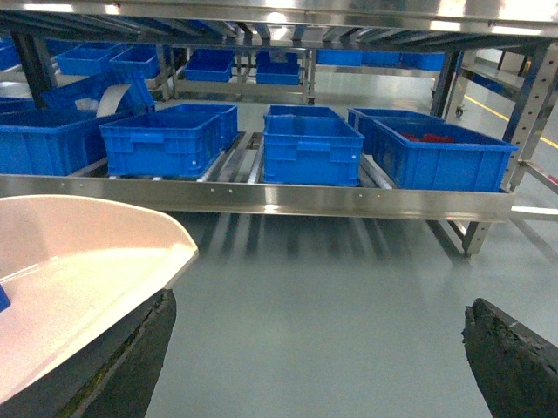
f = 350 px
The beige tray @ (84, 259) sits 28.8 centimetres from the camera.
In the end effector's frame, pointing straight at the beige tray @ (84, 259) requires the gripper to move down.
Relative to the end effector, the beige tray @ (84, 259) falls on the left.
